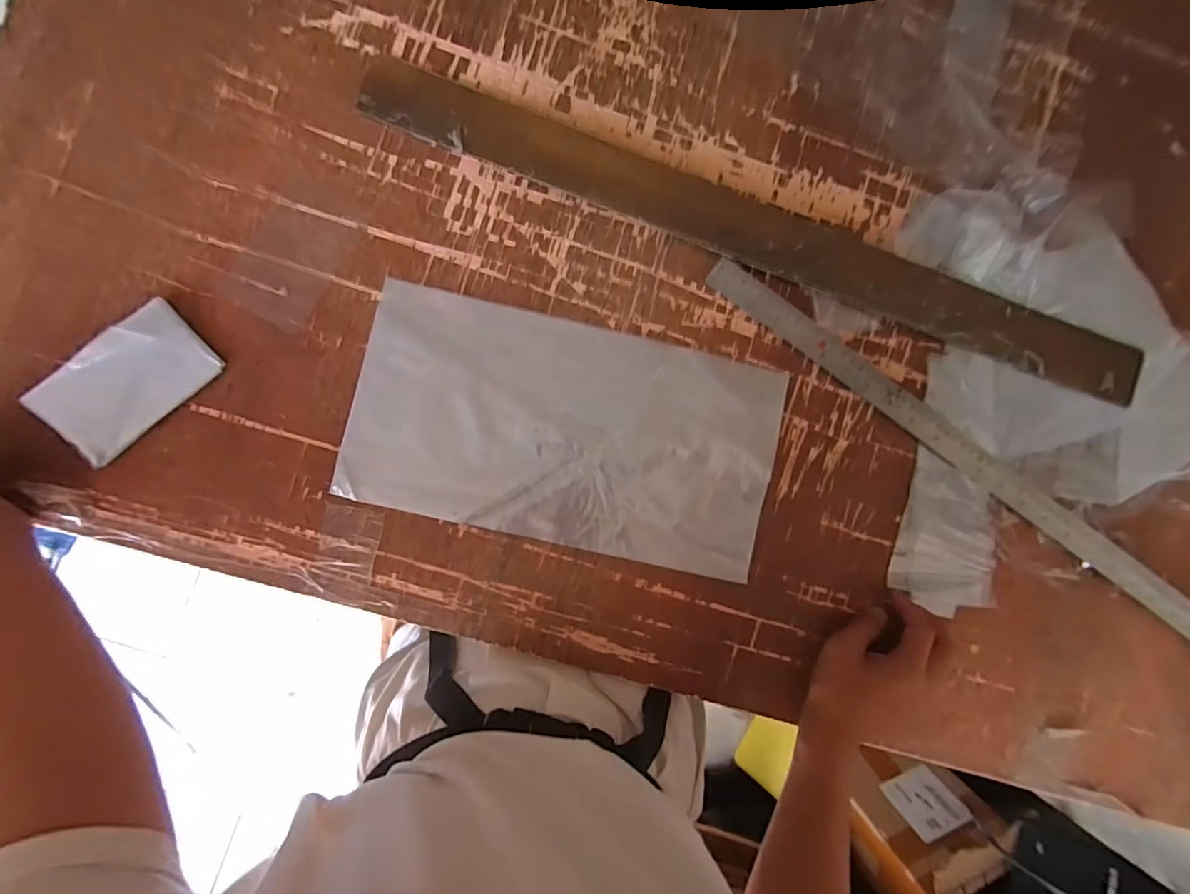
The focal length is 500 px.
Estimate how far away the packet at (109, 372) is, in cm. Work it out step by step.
Endpoints: (58, 435), (191, 327)
True span ≈ 13.5 cm
Span in the image = √((191 - 58)² + (435 - 327)²) = 171 px
Distance from the camera = focal length · true span / span in the image = 500 · 13.5 / 171 = 39.5 cm
